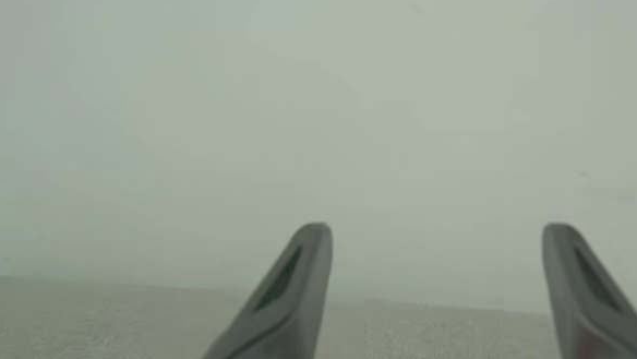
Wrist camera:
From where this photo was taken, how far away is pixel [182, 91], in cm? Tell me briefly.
Measured from the camera, pixel [182, 91] is 75.7 cm away.

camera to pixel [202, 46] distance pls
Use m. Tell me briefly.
Pixel [202, 46] is at a depth of 0.729 m.

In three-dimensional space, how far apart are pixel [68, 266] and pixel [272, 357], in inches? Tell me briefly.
The straight-line distance between pixel [68, 266] and pixel [272, 357] is 36.1 in.

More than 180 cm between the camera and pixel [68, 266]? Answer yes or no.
No

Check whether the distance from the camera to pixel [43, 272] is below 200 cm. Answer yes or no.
Yes

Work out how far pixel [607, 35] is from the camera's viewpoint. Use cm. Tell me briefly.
The camera is separated from pixel [607, 35] by 54.7 cm.

